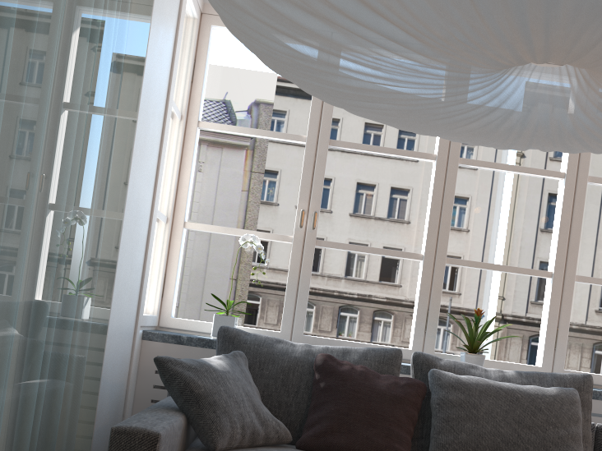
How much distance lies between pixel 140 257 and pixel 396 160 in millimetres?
57259

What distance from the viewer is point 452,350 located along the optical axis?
182 feet

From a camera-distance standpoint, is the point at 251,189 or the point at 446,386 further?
the point at 251,189

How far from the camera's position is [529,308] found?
51.8 metres

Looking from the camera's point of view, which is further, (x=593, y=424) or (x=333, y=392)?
(x=593, y=424)

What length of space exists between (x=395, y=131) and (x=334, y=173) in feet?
19.9

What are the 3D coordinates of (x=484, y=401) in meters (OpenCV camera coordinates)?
(0.76, 0.72, 2.91)

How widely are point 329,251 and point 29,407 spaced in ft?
191

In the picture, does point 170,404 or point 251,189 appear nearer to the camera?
point 170,404

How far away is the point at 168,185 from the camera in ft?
57.5

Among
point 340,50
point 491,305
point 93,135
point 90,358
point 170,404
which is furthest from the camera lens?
point 491,305

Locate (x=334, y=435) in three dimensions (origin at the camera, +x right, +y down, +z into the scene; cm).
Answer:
(13, 82, 278)

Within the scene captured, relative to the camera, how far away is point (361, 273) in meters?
59.1

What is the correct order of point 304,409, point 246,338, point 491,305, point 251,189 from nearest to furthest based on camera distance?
point 304,409 → point 246,338 → point 491,305 → point 251,189

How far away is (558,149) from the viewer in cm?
185

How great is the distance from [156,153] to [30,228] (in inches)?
55.5

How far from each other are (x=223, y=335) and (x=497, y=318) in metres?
51.9

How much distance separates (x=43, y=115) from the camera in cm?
196

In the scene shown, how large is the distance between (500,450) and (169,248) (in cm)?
194

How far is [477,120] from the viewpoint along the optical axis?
1709 mm

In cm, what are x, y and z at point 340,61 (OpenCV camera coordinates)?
(8, -32, 150)

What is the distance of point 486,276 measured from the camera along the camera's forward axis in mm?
55621

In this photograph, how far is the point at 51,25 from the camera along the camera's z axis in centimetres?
195
